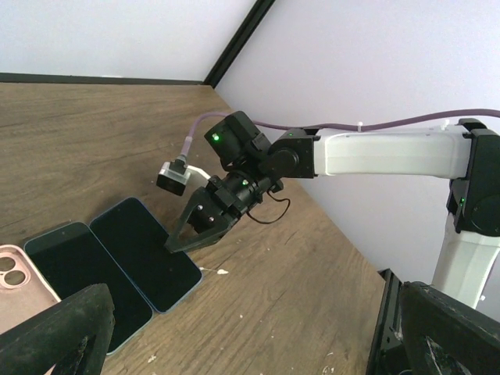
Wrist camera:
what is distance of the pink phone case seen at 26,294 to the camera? Approximately 29.3 cm.
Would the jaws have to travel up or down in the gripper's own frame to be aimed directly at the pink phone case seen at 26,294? Down.
